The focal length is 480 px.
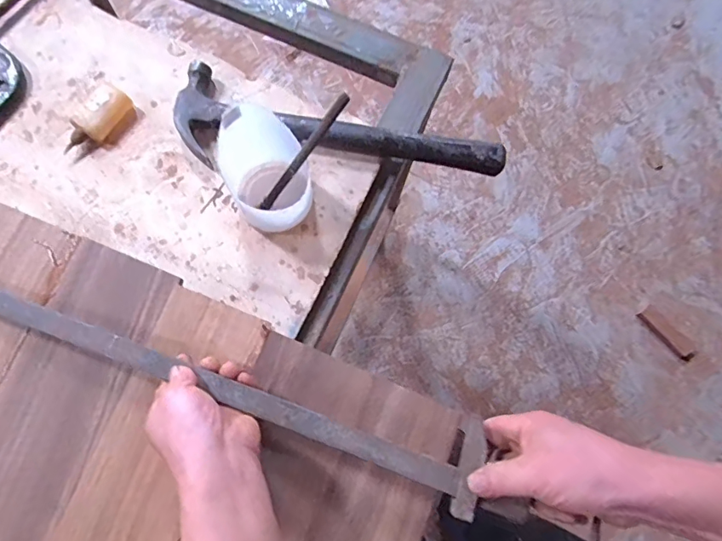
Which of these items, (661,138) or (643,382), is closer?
(643,382)

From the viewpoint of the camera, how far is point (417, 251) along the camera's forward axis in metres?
1.326

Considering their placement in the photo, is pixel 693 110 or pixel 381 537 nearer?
pixel 381 537

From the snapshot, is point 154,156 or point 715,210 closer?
point 154,156

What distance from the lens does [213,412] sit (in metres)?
0.358

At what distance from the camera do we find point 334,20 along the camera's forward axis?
673 millimetres

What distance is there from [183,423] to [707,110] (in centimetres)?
169.2

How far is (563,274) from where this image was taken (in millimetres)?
1343

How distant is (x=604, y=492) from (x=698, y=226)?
4.374ft

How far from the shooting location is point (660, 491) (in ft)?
1.078

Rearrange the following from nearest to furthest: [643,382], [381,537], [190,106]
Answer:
[381,537], [190,106], [643,382]

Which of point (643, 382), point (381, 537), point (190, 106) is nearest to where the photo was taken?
point (381, 537)

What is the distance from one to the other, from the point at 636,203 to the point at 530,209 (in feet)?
0.981

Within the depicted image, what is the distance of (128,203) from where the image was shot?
57.7 cm

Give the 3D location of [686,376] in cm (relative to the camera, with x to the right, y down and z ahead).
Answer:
(82.9, 27.3, 128.8)

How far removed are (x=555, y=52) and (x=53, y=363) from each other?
154.8cm

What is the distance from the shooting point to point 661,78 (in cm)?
150.1

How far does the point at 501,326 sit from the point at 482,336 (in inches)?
2.25

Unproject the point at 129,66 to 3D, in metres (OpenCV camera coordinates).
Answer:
(-0.307, -0.270, 0.619)

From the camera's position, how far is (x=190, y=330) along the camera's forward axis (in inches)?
18.48

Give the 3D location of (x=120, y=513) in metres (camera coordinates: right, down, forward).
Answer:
(-0.223, 0.225, 0.425)

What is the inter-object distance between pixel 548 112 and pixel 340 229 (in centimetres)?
111.5

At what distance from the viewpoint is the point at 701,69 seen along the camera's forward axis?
150.3cm
